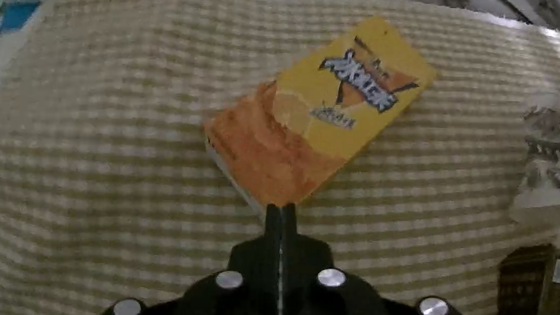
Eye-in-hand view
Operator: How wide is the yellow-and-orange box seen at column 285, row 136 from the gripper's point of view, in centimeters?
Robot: 5.8 cm
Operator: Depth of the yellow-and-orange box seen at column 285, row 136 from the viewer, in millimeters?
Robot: 161 mm
